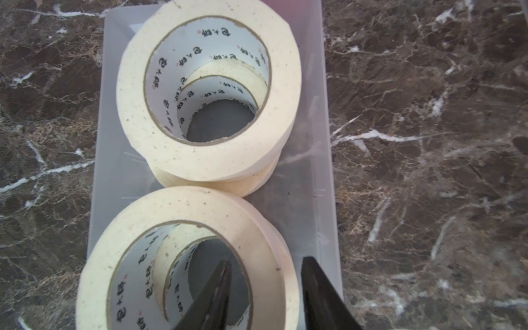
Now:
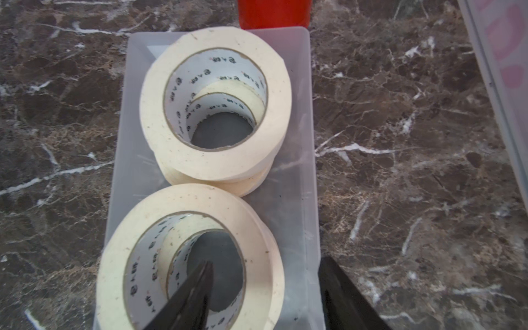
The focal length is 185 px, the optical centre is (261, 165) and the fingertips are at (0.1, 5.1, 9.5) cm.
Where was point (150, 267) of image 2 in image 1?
[142, 283]
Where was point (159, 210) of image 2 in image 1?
[144, 220]
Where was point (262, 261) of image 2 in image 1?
[272, 278]
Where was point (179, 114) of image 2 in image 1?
[168, 103]
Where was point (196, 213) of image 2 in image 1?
[189, 222]
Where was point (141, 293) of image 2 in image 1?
[131, 315]
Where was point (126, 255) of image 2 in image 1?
[109, 275]
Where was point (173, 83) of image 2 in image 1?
[155, 65]
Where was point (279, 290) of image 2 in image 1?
[294, 307]
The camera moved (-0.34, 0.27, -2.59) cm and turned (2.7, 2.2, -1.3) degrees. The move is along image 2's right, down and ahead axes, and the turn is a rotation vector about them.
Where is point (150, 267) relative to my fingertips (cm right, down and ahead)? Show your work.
Match in image 1: (142, 283)
Lens distortion: small
Without the rotation = (142, 283) rotated by (-2.7, -2.2, 1.3) degrees = (125, 296)
Parallax in y = 296 − 267 = 29 px
Pixels from centre = 296 − 165 = 131 px
Depth = (focal length × move down − pixels from centre × move ahead) ÷ parallax = (185 × 0.27 − 131 × (-2.59)) ÷ 29 = (49.95 − (-339.29)) ÷ 29 = 389.24 ÷ 29 = 13.4 cm
Right of the camera ≈ -8.1 cm
Down from the camera ≈ 6.9 cm
From the fingertips = (right, down, depth) − fingertips = (-8.1, 6.9, 13.4) − (0.1, 5.1, 9.5) = (-8.2, 1.8, 3.9) cm
Between the fingers? no
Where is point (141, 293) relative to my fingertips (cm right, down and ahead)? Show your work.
Match in image 1: (131, 315)
Lens distortion: small
Without the rotation = (131, 315) rotated by (-2.7, -2.2, 1.3) degrees = (111, 332)
Parallax in y = 332 − 293 = 39 px
Pixels from centre = 332 − 165 = 167 px
Depth = (focal length × move down − pixels from centre × move ahead) ÷ parallax = (185 × 0.27 − 167 × (-2.59)) ÷ 39 = (49.95 − (-432.53)) ÷ 39 = 482.48 ÷ 39 = 12.4 cm
Right of the camera ≈ -8.1 cm
Down from the camera ≈ 8.0 cm
From the fingertips = (right, down, depth) − fingertips = (-8.1, 8.0, 12.4) − (0.1, 5.1, 9.5) = (-8.2, 2.9, 2.9) cm
Between the fingers? no
